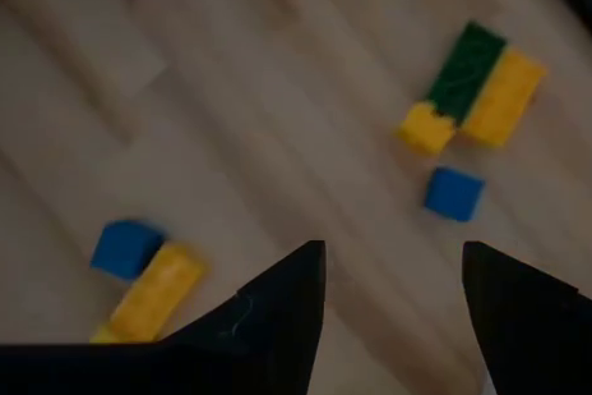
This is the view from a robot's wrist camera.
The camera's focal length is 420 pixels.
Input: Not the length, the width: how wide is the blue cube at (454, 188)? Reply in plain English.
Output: Close to 32 mm.
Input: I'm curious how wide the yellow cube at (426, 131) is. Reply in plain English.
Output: Just about 31 mm.
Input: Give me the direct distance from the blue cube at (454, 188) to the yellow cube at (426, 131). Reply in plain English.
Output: Estimated: 42 mm.
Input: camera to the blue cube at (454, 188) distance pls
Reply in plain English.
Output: It's 272 mm away.
